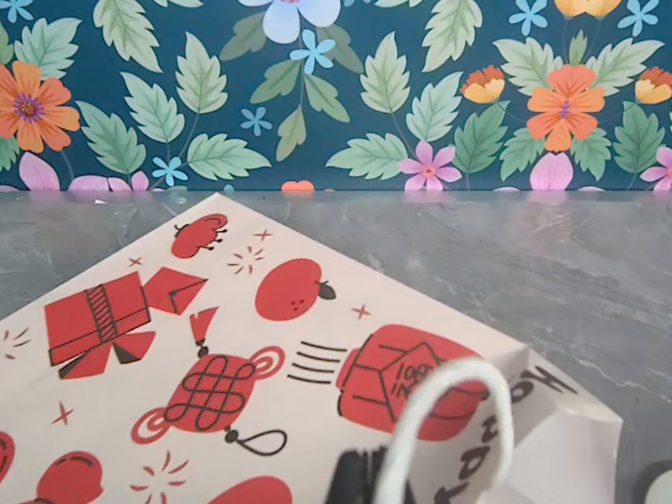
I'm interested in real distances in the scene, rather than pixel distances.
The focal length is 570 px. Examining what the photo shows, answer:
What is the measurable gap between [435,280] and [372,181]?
0.459 ft

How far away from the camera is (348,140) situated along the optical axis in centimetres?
53.4

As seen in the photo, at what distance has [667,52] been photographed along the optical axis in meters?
0.464

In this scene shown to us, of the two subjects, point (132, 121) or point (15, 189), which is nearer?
point (132, 121)

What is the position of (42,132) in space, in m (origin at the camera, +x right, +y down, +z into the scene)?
(-0.272, -0.107, 0.540)

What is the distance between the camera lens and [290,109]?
0.515 meters

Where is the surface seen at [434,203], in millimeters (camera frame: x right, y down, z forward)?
(92, -44, 524)

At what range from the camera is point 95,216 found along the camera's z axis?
529 millimetres

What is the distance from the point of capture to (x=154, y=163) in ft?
1.828

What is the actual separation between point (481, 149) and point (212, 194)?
0.873 feet

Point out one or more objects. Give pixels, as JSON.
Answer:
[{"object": "paper bag", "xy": [121, 390]}, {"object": "white cord handle", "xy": [458, 376]}]

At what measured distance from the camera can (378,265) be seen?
47.3cm

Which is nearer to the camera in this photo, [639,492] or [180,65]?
[639,492]

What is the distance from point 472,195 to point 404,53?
148 millimetres

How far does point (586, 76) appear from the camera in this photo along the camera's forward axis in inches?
19.02

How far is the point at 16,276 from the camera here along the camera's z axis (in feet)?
1.576

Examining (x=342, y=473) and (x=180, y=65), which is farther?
(x=180, y=65)

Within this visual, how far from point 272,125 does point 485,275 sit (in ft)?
0.760
